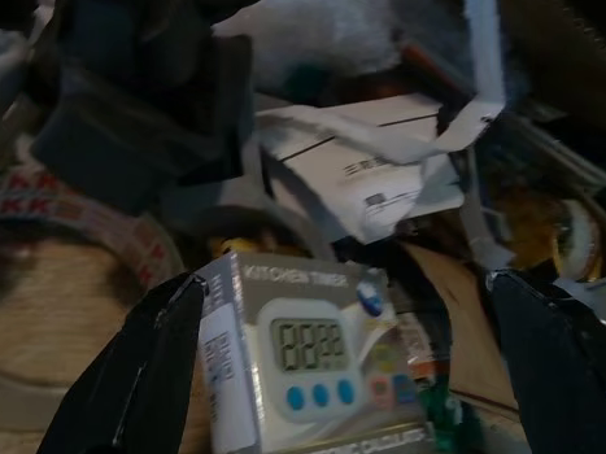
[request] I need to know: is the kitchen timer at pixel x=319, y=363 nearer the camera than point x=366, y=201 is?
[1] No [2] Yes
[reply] [2]
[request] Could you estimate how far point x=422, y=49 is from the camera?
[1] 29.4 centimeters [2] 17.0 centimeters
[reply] [1]
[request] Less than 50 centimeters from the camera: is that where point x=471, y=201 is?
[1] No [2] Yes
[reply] [2]
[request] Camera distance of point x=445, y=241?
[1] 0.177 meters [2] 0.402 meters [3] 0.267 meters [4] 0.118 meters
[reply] [3]
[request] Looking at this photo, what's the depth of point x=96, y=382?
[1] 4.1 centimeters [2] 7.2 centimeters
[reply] [2]
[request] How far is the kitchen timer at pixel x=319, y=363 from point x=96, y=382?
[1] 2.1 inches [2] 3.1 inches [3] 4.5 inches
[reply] [3]
